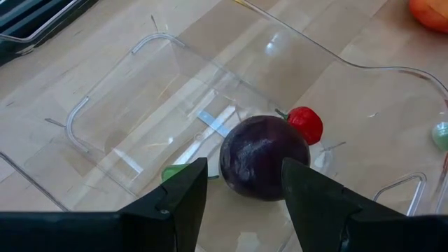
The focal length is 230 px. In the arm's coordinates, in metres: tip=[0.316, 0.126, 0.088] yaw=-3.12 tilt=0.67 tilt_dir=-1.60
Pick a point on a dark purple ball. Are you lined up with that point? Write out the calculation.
Dark purple ball: at (264, 159)
Going straight down, the gripper lands at: (239, 178)
Error right in the image ≈ 0.016 m
Error up in the image ≈ 0.012 m
Image right, in the arm's axes = (cos(yaw), sin(yaw)) = (cos(-3.12), sin(-3.12)) = (-1.000, -0.022)
Image up, in the arm's axes = (-sin(yaw), cos(yaw)) = (0.022, -1.000)
Move = error right × image right + error up × image up = 0.016 × (-1.000, -0.022) + 0.012 × (0.022, -1.000) = (-0.016, -0.012) m
Goal = tip + move = (0.316, 0.126) + (-0.016, -0.012) = (0.300, 0.114) m
Distance to move = √((-0.016)² + (-0.012)²) = 0.02000 m
Lined up (within 0.02 m)? 0.02000 ≥ 0.02, so no
